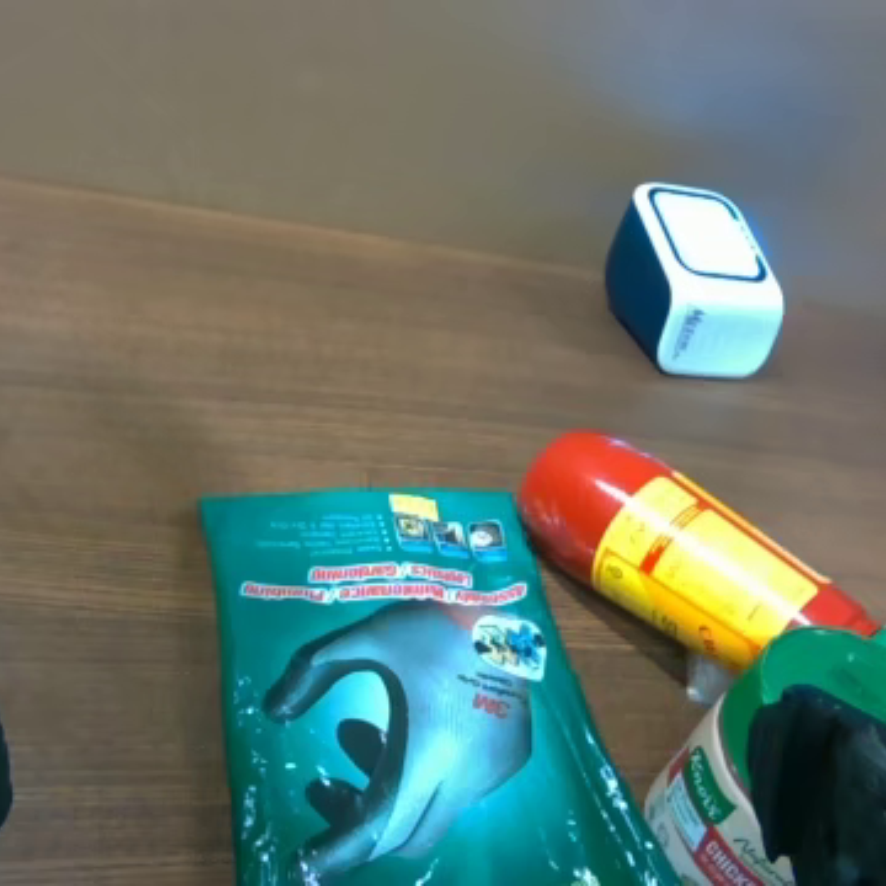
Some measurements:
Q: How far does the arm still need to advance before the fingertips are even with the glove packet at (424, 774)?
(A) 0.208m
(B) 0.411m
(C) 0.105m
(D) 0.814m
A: (C)
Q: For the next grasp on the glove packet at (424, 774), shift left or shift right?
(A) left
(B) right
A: (B)
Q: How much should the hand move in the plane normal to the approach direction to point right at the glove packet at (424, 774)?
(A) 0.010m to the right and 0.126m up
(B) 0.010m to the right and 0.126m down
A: (B)
